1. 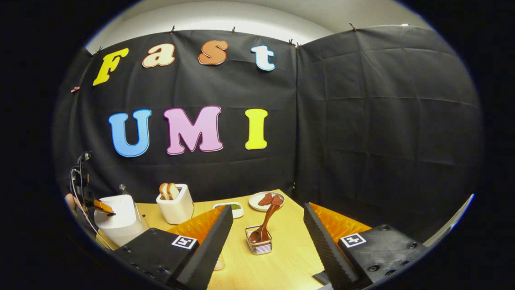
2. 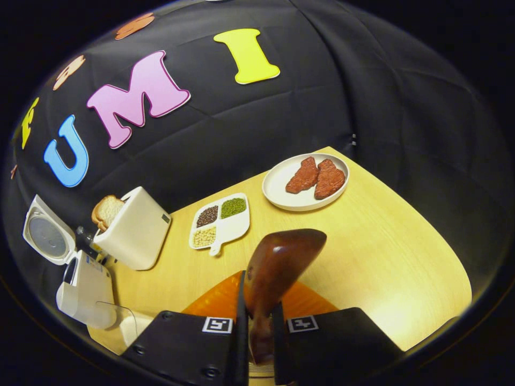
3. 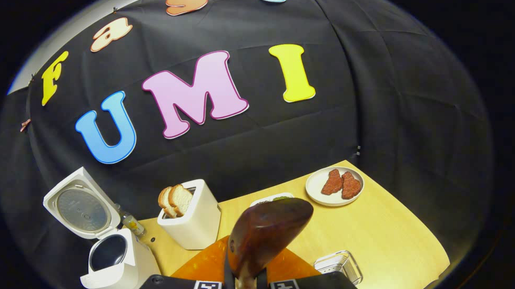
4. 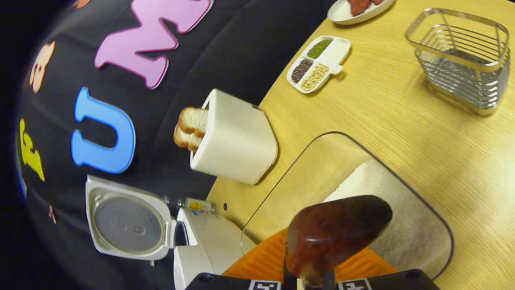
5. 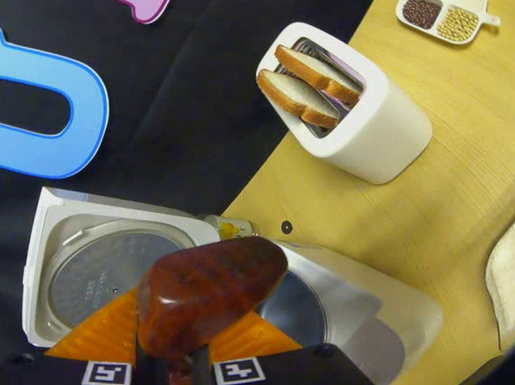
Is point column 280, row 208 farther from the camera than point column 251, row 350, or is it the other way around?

Point column 280, row 208.

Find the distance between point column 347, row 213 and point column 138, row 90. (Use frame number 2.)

Around 27.8 inches, point to point.

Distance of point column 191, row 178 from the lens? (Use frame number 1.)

Around 33.4 inches.

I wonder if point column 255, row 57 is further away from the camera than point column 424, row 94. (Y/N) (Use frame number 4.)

Y

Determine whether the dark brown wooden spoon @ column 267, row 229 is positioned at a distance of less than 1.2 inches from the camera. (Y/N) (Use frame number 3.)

N

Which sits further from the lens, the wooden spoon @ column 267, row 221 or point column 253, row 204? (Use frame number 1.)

The more distant is point column 253, row 204.

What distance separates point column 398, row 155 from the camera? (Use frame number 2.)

The depth is 19.6 inches.

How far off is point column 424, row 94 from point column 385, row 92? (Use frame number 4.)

2.5 inches

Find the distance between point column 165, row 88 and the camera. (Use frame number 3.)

Somewhere near 21.4 inches.

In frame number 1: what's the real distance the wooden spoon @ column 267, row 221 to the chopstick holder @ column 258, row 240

Somewhere around 3.3 inches.

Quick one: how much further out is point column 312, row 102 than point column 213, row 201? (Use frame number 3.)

7.7 inches behind.

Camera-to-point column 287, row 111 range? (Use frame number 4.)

Approximately 17.2 inches.

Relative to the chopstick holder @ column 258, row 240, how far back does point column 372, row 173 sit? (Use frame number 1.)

Point column 372, row 173 is 11.0 inches farther back.

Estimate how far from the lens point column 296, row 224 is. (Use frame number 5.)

About 20.6 inches.

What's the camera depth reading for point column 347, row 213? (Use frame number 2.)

Close to 10.6 inches.

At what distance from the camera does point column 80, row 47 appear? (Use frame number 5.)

14.0 inches from the camera.

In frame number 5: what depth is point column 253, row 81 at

I'd estimate 21.3 inches.

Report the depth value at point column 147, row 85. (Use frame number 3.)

The depth is 20.4 inches.

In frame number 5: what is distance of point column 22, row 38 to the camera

I'd say 11.4 inches.

